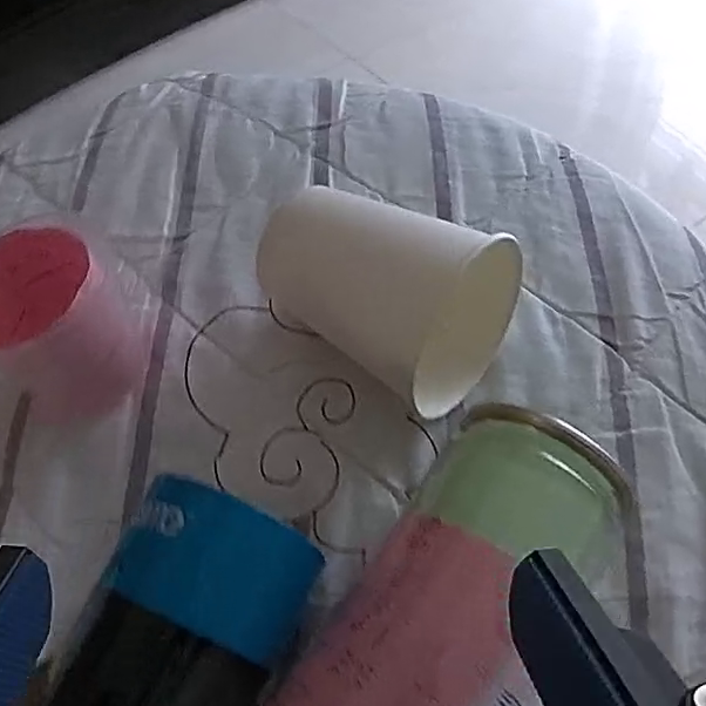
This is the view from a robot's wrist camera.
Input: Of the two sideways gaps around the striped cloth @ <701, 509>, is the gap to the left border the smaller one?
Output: No
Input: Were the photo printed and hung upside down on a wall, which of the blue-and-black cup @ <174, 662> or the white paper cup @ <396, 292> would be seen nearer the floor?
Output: The white paper cup
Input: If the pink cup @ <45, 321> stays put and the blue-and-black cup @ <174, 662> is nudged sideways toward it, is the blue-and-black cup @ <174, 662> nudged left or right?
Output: Left
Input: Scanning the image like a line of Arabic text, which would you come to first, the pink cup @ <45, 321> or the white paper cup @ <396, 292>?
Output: The white paper cup
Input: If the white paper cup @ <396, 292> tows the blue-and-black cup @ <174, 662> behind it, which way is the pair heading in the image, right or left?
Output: Right
